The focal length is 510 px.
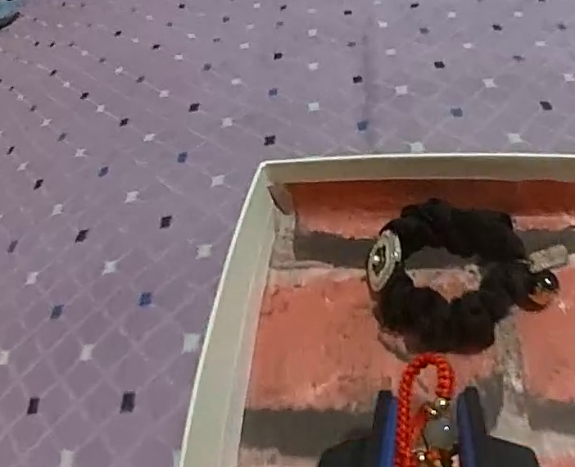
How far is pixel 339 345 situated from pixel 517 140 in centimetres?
14.9

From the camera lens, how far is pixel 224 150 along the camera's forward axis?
0.29 meters

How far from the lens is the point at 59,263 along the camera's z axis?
258mm

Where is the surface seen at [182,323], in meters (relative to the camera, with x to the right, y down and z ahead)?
(-0.046, 0.037, 0.213)

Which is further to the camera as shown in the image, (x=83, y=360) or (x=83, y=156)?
(x=83, y=156)

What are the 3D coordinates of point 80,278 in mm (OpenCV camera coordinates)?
(-109, 21, 247)

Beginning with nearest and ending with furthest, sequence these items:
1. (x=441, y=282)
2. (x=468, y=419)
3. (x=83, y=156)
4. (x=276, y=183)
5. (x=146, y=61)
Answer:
(x=468, y=419) < (x=441, y=282) < (x=276, y=183) < (x=83, y=156) < (x=146, y=61)

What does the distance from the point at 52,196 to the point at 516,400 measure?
0.29 metres

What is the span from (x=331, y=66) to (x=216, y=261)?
169 millimetres

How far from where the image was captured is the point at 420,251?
0.676ft

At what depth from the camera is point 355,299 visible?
19.9 centimetres

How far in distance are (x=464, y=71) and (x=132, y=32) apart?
1.073 ft

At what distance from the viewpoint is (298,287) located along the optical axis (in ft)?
0.69

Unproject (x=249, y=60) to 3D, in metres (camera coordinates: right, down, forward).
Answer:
(-0.033, -0.128, 0.362)

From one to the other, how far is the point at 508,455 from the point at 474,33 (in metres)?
0.32

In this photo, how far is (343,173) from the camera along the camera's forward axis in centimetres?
21.3

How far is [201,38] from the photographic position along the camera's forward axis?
40.9 cm

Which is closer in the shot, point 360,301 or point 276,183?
point 360,301

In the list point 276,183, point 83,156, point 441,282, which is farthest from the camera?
point 83,156

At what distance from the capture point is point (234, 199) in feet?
0.85

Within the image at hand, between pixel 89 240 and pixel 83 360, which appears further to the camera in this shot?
pixel 89 240

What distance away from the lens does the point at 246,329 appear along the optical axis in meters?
0.19
